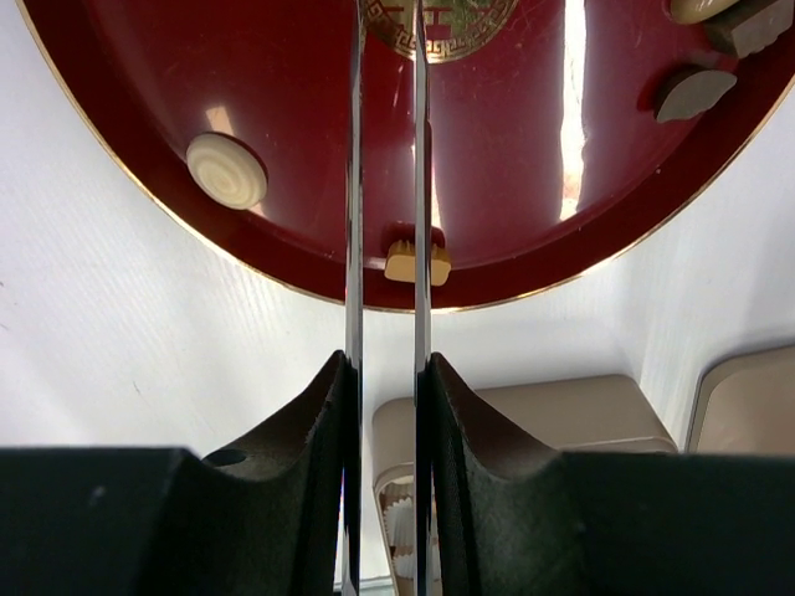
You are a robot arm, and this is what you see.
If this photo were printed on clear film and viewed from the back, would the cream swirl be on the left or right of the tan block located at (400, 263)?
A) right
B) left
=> A) right
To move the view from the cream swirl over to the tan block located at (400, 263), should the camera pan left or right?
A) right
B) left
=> A) right
